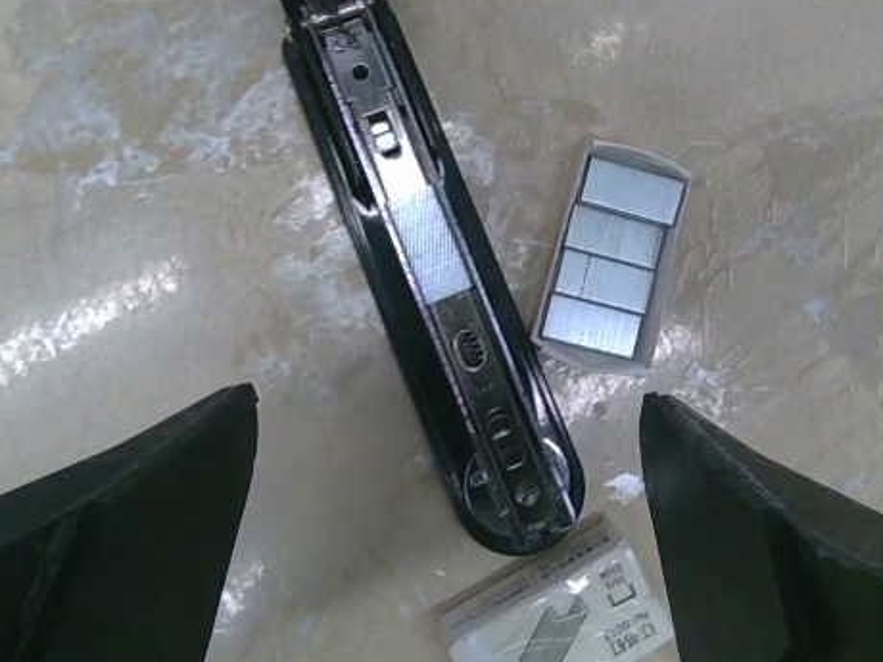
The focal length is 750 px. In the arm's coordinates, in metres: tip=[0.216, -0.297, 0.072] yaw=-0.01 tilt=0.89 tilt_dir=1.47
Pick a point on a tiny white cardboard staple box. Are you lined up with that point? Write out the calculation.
Tiny white cardboard staple box: pixel (572, 618)
Spot straight below the gripper: (435, 392)
Gap right in the picture: about 0.037 m
Gap up in the picture: about -0.060 m
Picture right, in the arm's axes = (cos(yaw), sin(yaw)) = (cos(-0.01), sin(-0.01)) = (1.000, -0.010)
Picture up, in the arm's axes = (-sin(yaw), cos(yaw)) = (0.010, 1.000)
Move = gap right * picture right + gap up * picture up = 0.037 * (1.000, -0.010) + (-0.060) * (0.010, 1.000) = (0.036, -0.060) m
Goal = tip + move = (0.216, -0.297) + (0.036, -0.060) = (0.252, -0.357) m
Distance to move = sqrt(0.036^2 + (-0.060)^2) = 0.070 m
Lined up (within 0.02 m)? 0.070 >= 0.02, so no
